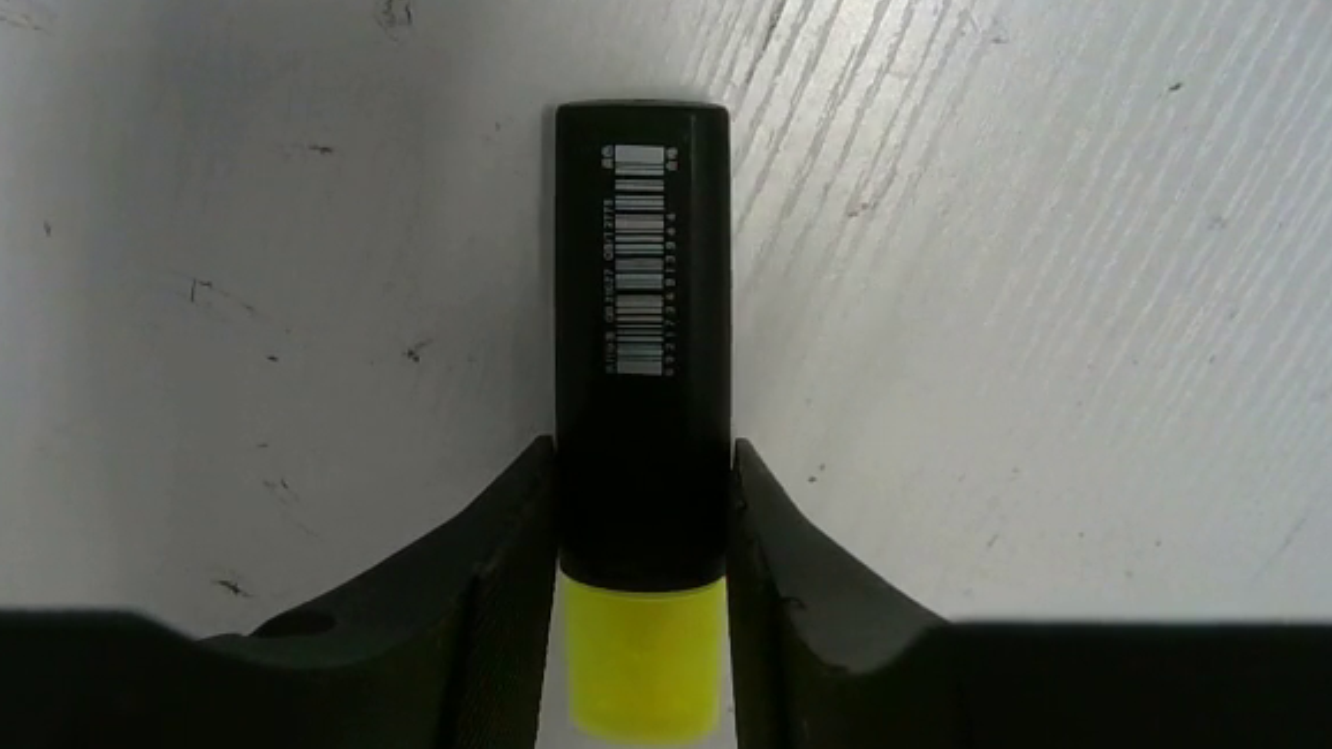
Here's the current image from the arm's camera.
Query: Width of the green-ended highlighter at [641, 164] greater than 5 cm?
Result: nope
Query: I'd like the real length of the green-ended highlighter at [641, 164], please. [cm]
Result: approximately 9.7 cm
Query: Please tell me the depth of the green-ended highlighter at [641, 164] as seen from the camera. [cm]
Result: approximately 12.4 cm
